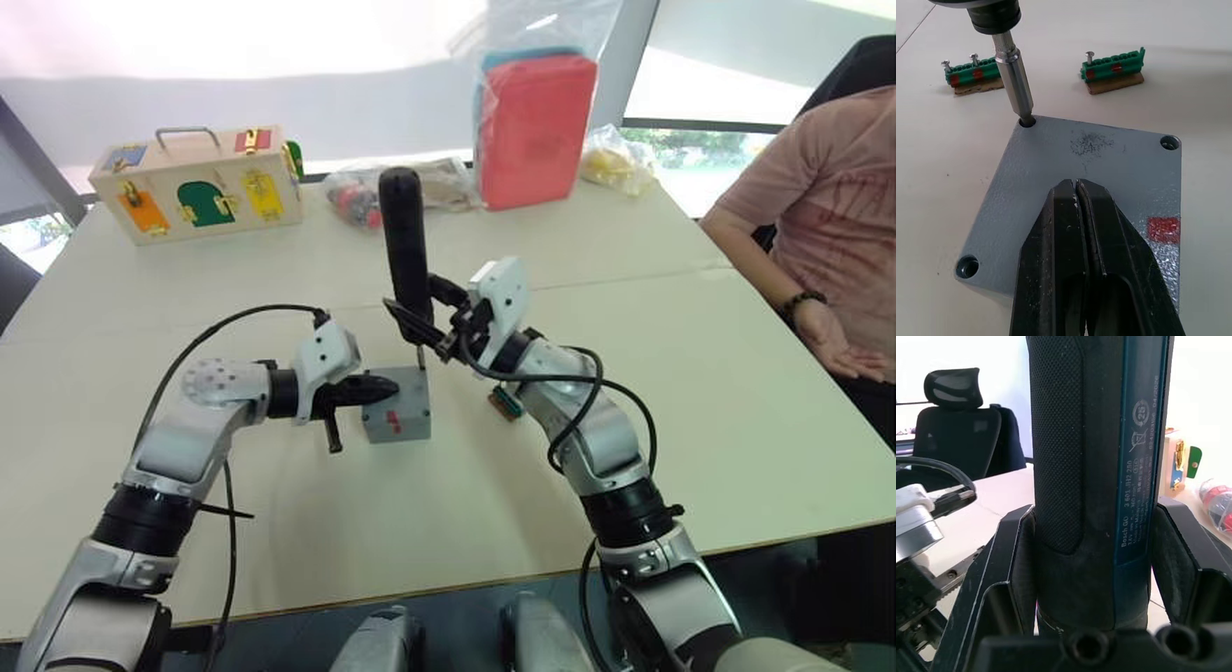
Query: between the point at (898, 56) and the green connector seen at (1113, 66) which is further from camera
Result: The point at (898, 56).
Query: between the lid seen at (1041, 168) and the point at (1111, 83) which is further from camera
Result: The point at (1111, 83).
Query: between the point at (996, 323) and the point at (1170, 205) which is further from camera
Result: The point at (996, 323).
